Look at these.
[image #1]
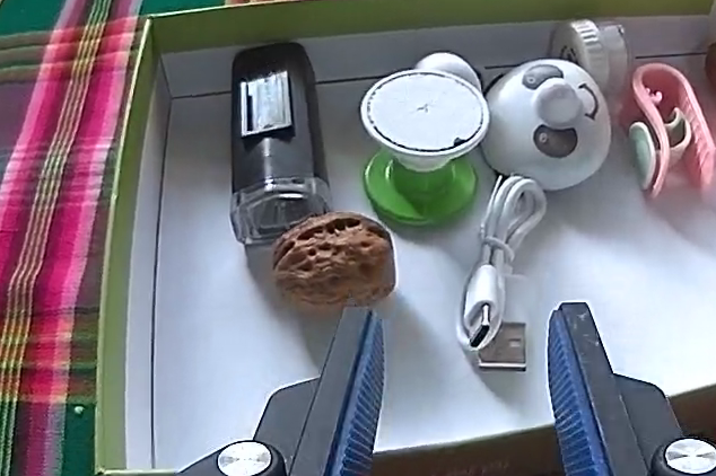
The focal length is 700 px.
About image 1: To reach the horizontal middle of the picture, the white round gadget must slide left.
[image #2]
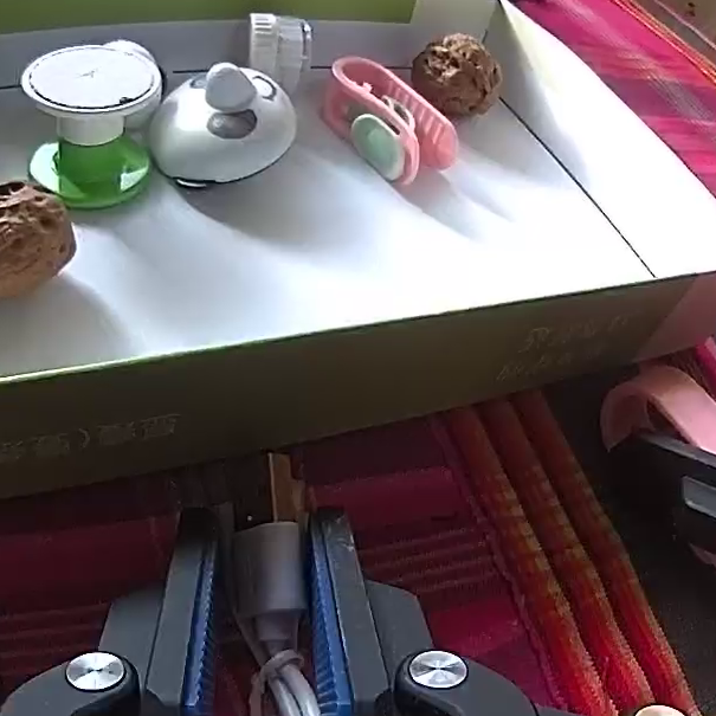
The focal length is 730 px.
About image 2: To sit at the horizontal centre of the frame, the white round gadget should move right.
